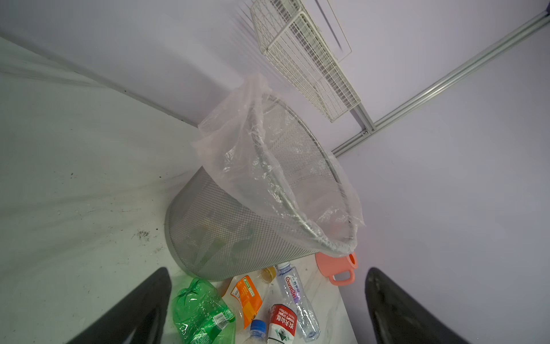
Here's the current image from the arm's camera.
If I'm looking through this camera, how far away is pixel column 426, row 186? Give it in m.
Approximately 0.706 m.
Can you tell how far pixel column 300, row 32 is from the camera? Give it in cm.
Approximately 45.3 cm.
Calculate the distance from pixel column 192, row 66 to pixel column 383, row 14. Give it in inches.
Approximately 19.3 in.
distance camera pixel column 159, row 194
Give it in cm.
Approximately 40.2 cm.
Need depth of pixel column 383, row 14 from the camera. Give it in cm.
Approximately 48.1 cm.
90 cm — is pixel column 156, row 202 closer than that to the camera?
Yes.
